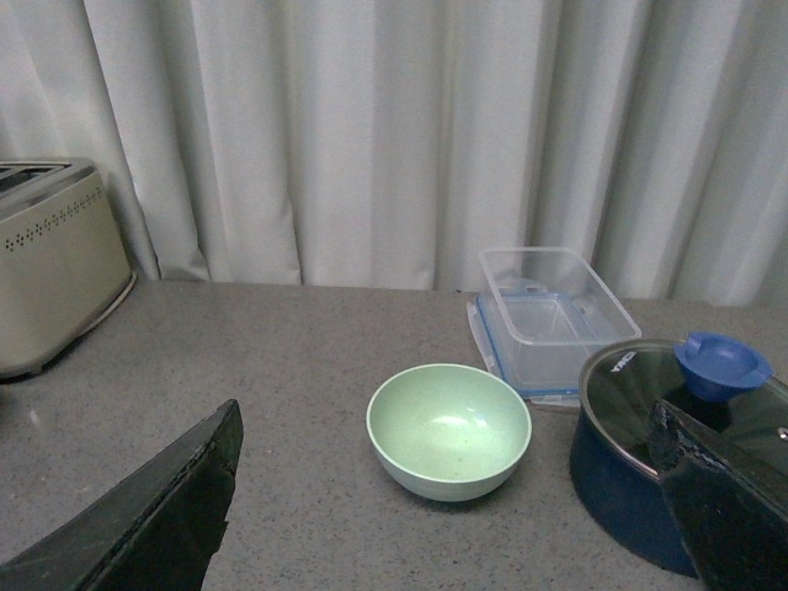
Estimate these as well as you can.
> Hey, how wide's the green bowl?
Approx. 13.0 cm
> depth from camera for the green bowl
Approx. 45.8 cm
